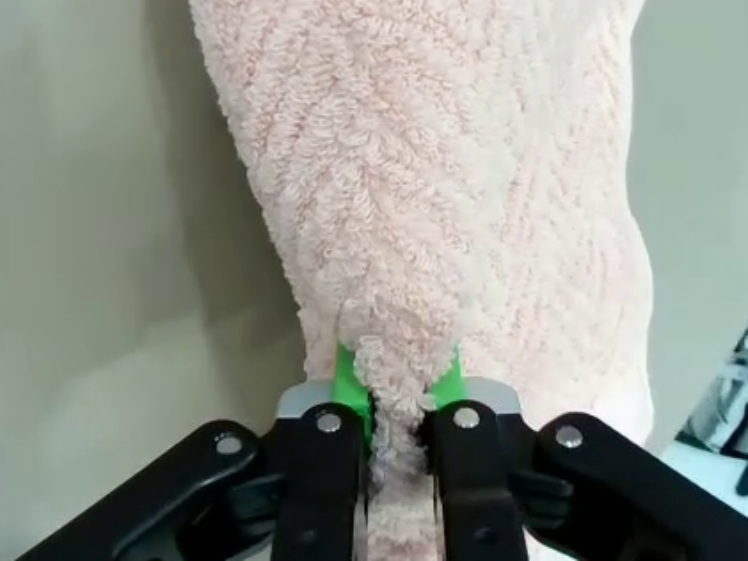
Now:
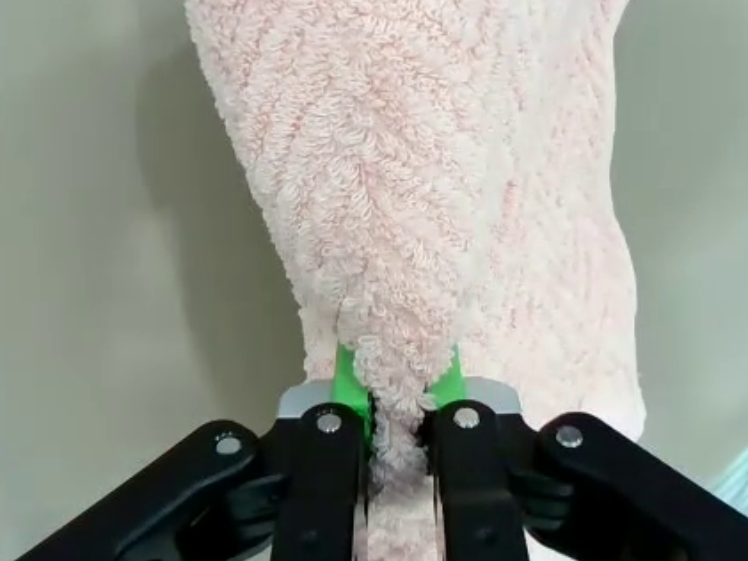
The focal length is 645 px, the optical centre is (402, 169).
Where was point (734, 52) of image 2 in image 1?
hidden
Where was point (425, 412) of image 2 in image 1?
moved
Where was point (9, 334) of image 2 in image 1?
out of view
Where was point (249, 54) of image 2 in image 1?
moved
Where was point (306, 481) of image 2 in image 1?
on the gripper
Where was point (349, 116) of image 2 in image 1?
moved
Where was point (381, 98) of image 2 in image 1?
moved
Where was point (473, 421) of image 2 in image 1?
on the gripper
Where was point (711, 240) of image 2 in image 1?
hidden
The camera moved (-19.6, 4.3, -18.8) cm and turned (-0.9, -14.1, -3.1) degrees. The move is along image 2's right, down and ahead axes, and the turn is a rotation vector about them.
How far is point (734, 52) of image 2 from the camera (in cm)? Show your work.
Same point in image 1: hidden, so can't triangulate
Estimated depth ~ 39.2 cm
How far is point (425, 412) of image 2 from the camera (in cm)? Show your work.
Same point in image 1: it moved, so can't triangulate
Estimated depth ~ 12.0 cm
